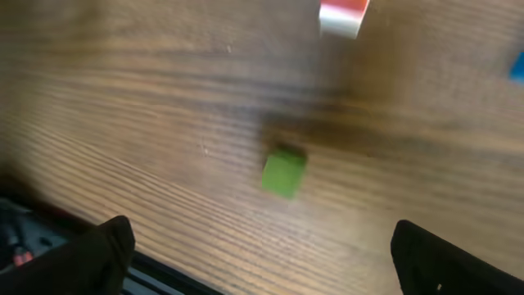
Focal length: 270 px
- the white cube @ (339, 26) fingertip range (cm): 15
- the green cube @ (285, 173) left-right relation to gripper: right
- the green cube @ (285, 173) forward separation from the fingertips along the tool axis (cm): 9
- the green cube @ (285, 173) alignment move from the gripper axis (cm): right by 2 and down by 3
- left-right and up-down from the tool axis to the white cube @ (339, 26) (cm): right by 5 and up by 6
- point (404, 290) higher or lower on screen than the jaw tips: lower
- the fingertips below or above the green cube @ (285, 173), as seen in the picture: below
